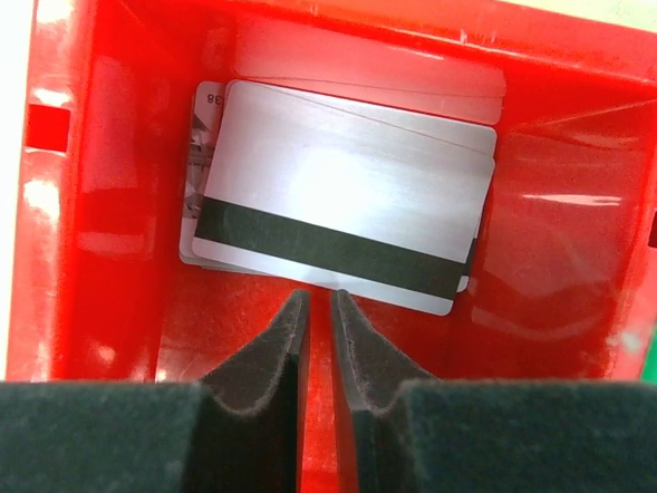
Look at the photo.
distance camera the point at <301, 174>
14.6 centimeters
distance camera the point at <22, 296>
8.5 centimeters
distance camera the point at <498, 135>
14.9 centimeters
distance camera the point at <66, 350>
8.9 centimeters
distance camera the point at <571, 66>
9.0 centimeters
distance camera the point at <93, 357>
10.2 centimeters
